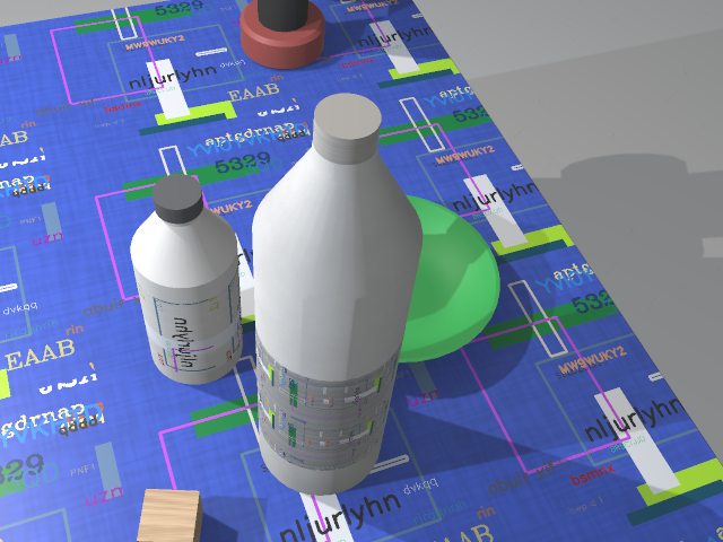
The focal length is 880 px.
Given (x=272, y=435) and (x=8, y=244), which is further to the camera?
(x=8, y=244)

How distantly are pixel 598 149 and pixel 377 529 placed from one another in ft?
4.602

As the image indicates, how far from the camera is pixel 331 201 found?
0.405 meters

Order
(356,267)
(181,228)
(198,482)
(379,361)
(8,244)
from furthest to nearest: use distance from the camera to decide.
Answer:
(8,244) → (198,482) → (181,228) → (379,361) → (356,267)

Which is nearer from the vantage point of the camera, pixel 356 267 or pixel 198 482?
pixel 356 267

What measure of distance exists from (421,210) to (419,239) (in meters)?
0.295

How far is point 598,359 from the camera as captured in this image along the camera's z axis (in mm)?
695

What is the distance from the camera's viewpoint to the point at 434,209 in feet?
2.413

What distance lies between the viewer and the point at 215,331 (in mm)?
609

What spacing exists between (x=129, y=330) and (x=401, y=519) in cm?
25.4

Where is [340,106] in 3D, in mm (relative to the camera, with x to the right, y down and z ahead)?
(-9, -74, 393)

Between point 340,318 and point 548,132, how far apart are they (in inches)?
59.58

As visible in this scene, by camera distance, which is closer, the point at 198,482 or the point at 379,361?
the point at 379,361

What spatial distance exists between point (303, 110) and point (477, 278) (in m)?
0.258

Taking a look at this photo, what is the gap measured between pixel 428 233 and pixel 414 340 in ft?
0.336

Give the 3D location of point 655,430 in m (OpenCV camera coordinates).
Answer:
(0.221, 0.120, 0.660)

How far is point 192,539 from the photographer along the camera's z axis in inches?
21.57

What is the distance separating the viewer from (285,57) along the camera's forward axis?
86.3cm

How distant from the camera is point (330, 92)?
2.837 ft

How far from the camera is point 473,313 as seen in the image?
69.0 centimetres

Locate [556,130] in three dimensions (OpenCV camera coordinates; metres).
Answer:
(0.414, -0.299, 1.867)

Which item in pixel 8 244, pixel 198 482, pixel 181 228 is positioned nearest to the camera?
pixel 181 228

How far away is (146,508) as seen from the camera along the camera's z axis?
0.557 metres
